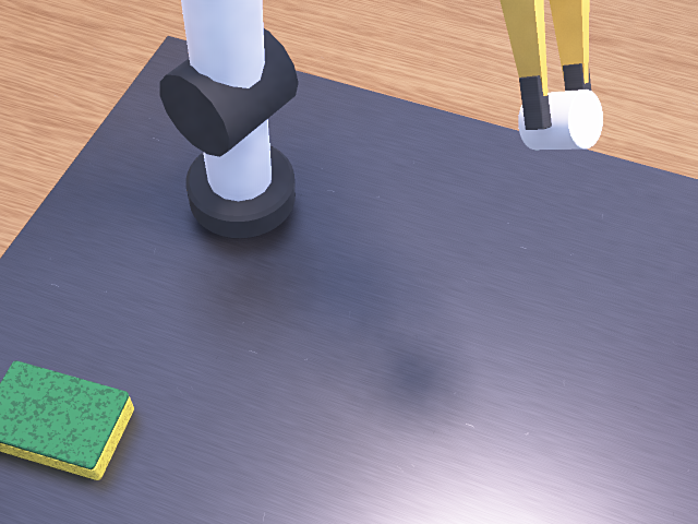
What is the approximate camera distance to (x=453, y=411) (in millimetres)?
736

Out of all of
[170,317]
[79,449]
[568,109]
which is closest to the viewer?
[568,109]

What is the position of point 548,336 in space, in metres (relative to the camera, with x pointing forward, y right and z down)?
(0.783, 0.189, 0.071)

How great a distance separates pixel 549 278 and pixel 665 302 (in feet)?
0.377

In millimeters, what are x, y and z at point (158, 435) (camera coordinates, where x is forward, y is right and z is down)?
(714, -165, 150)

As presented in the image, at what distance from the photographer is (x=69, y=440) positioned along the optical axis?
0.677m

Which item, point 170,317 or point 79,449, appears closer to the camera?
point 79,449

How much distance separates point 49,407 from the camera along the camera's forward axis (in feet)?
2.273

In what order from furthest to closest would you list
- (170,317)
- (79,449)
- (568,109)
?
(170,317) > (79,449) > (568,109)

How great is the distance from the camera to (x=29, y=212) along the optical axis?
1.882 metres

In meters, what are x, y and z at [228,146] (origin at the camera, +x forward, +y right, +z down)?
(0.718, -0.105, -0.100)

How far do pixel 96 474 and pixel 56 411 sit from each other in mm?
64

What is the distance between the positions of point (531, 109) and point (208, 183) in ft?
1.381

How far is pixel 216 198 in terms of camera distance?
0.824 metres

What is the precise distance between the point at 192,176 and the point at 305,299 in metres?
0.176

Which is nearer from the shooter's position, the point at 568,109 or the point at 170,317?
the point at 568,109

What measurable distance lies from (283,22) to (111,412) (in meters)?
1.786

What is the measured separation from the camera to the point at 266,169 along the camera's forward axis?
0.813 meters

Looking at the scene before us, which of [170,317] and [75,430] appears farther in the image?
[170,317]

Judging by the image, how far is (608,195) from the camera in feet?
2.908

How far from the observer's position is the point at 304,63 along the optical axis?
2.197m

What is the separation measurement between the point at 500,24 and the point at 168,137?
161.9cm

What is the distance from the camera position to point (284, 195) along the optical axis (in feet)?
2.719
